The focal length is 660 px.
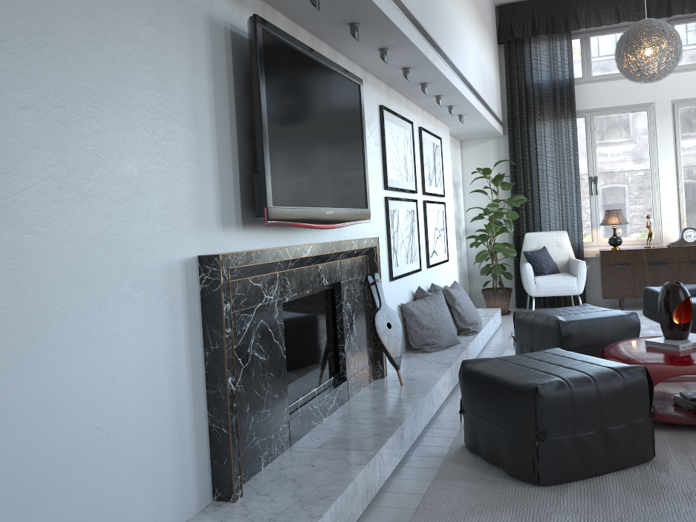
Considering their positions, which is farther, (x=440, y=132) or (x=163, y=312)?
(x=440, y=132)

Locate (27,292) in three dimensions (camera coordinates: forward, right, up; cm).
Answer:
(143, -69, -7)

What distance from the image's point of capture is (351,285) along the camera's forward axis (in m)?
3.29

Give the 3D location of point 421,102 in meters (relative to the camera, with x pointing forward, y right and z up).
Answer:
(4.89, 0.55, 1.19)

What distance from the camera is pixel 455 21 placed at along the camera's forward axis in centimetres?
451

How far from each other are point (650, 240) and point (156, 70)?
19.0 feet

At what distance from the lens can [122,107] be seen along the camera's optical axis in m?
1.74

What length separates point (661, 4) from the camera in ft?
21.0

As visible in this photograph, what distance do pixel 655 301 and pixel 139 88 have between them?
3818mm

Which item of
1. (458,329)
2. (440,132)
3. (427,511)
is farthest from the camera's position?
(440,132)

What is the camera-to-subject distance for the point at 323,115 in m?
2.79

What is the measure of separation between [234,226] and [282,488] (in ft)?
2.88

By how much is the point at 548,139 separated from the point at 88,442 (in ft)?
20.3

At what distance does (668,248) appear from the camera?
6249mm

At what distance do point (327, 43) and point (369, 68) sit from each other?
0.60 m

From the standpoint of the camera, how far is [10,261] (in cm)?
139

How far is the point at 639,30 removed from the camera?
5113mm

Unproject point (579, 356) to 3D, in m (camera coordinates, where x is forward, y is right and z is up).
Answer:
(2.83, 0.99, -0.41)

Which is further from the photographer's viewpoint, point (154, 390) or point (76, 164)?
point (154, 390)

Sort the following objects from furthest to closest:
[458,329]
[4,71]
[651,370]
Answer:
[458,329], [651,370], [4,71]

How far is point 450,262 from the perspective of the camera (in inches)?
234

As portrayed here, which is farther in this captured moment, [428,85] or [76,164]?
[428,85]

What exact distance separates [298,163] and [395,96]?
2.06 metres
